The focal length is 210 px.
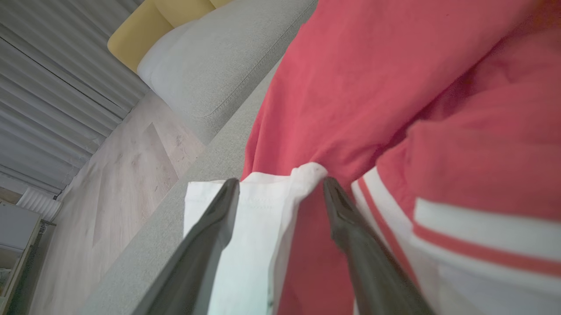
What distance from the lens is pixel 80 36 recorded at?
2.30 m

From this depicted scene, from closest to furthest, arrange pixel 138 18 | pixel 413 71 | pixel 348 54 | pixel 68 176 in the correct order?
pixel 413 71
pixel 348 54
pixel 138 18
pixel 68 176

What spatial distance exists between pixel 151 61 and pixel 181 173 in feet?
2.86

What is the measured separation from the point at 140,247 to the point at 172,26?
247.7cm

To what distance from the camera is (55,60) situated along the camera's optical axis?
2260 mm

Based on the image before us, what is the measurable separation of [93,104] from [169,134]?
6.579 feet

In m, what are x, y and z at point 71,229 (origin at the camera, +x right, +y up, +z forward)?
(-1.700, -0.507, 1.668)

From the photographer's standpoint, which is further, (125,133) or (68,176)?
(68,176)

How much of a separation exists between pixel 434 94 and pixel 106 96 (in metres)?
3.53

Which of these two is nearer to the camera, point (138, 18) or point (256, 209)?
point (256, 209)

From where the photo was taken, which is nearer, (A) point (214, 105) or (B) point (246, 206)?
(B) point (246, 206)

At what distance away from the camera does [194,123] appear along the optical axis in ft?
1.68

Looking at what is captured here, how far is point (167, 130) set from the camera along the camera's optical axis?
1559mm

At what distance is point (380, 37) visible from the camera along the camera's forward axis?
14.9cm

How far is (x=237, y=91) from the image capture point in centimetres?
44.2

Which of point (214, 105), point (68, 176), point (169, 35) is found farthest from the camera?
point (68, 176)

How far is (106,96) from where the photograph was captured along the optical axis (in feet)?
8.70

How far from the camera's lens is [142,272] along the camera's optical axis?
0.21 meters

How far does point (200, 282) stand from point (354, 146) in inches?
3.28

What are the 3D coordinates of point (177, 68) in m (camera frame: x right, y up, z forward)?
(-0.355, 0.342, 0.728)

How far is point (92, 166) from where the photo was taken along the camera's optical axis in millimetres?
2418

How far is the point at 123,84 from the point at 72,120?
75.9 cm

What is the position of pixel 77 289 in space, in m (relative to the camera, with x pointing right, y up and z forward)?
(-1.083, -0.660, 1.081)
